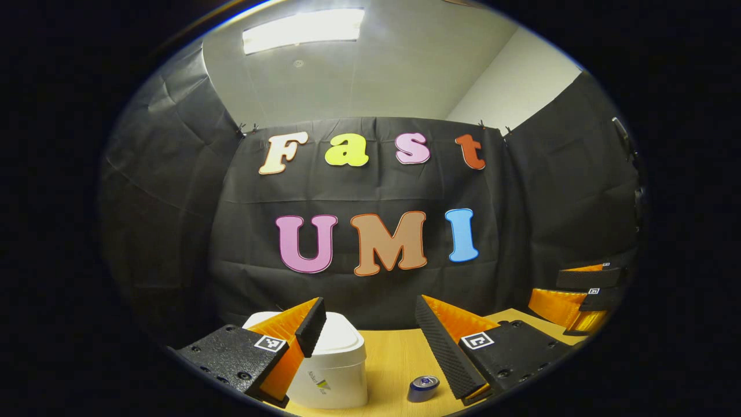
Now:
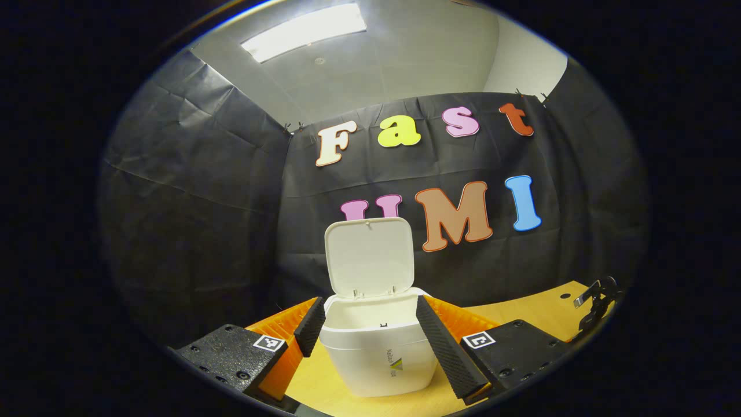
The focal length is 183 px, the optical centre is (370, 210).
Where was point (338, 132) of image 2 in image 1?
[288, 141]
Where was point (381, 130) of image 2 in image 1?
[330, 146]
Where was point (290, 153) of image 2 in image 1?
[237, 155]
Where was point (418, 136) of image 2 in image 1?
[365, 158]
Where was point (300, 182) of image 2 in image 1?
[240, 187]
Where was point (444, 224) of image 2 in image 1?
[378, 250]
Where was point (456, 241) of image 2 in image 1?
[389, 267]
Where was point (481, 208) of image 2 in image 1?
[417, 238]
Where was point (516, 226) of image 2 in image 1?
[452, 257]
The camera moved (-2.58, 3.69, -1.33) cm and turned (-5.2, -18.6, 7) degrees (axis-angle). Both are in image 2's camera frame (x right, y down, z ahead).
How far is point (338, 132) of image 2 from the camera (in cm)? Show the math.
Match in image 1: (288, 141)
Lens distortion: too large to triangulate
Depth by eye: about 100.9 cm
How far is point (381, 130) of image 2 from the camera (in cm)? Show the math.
Match in image 1: (330, 146)
Lens distortion: too large to triangulate
Depth by eye: about 91.6 cm
